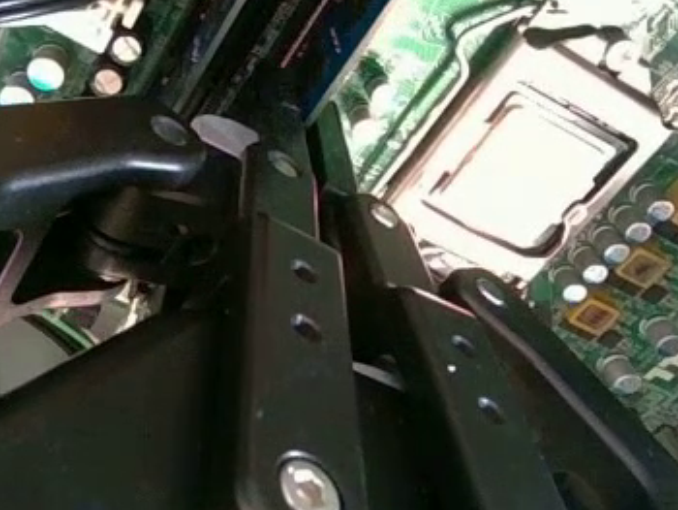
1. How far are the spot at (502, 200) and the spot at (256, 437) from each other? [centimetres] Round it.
Roughly 13 centimetres
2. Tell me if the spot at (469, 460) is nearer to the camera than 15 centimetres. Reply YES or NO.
YES
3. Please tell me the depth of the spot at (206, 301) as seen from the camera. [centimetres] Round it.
Roughly 10 centimetres
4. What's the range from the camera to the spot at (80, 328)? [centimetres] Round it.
Roughly 21 centimetres
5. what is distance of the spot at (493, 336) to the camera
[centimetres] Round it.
Roughly 12 centimetres
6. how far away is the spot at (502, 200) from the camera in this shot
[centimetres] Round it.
Roughly 19 centimetres
